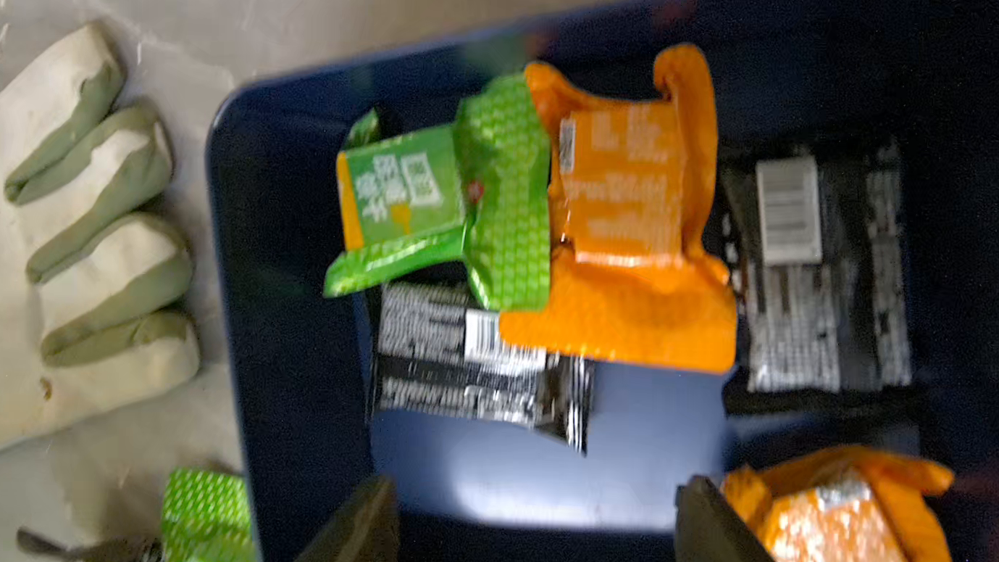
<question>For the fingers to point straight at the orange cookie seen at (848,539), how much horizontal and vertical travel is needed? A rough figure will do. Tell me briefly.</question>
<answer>That's 9 cm to the right and 4 cm down.</answer>
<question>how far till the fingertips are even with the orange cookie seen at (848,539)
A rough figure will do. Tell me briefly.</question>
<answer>Approximately 2 cm.</answer>
